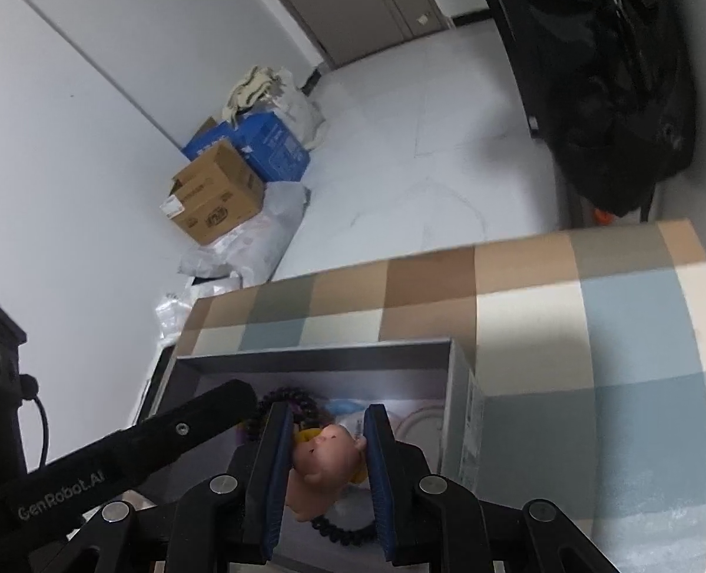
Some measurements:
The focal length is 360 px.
distance camera the point at [463, 282]
Answer: ~22.1 cm
distance camera the point at [363, 155]
Answer: ~125.5 cm
distance camera the point at [375, 569]
Answer: ~13.7 cm
distance camera the point at [256, 287]
Answer: ~32.8 cm
distance camera the point at [416, 112]
Answer: ~127.5 cm
distance camera the point at [446, 102]
Answer: ~122.5 cm
Give the depth of the point at [254, 400] relative to the camera.
Answer: ~15.5 cm
